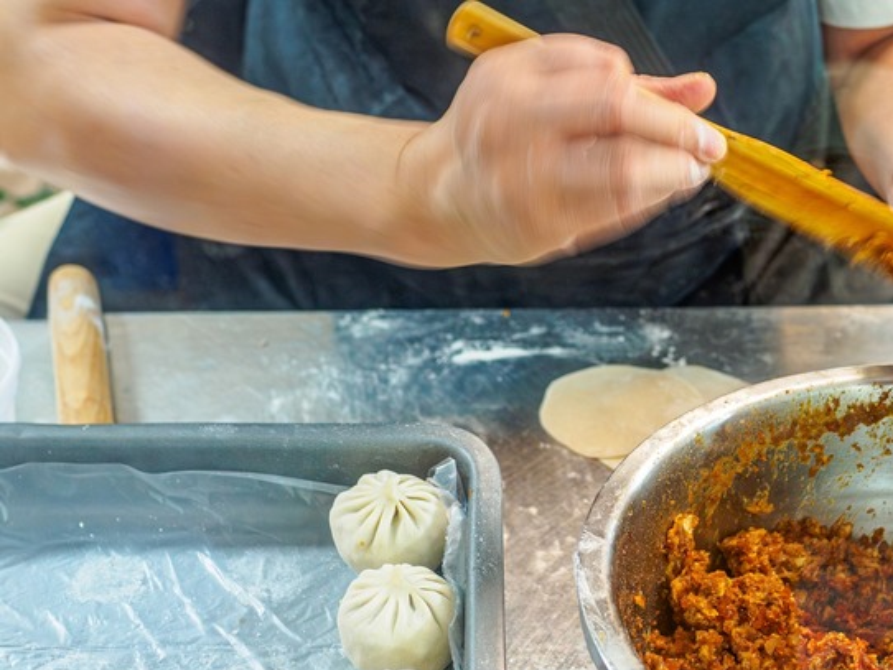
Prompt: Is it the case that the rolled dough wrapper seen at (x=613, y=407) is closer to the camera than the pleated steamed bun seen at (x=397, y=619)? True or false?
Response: False.

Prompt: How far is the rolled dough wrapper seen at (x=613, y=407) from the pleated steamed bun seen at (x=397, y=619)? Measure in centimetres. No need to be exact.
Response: 28 centimetres.

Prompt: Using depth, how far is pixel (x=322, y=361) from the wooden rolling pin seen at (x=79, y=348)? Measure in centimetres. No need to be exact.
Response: 15 centimetres.

